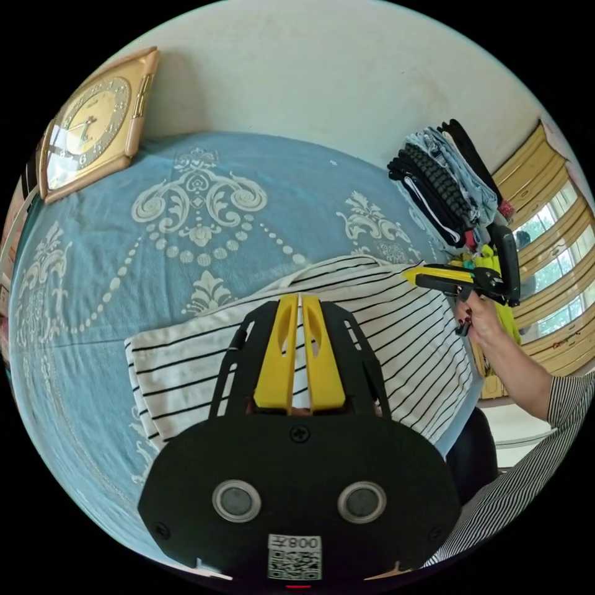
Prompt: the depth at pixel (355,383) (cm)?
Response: Approximately 6.8cm

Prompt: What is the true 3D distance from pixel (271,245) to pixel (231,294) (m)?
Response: Approximately 0.101m

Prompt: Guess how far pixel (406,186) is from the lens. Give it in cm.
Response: Approximately 56.2cm

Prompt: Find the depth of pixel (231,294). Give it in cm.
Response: Approximately 21.6cm

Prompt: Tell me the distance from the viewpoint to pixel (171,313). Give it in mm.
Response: Approximately 180mm

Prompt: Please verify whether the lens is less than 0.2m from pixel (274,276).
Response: No

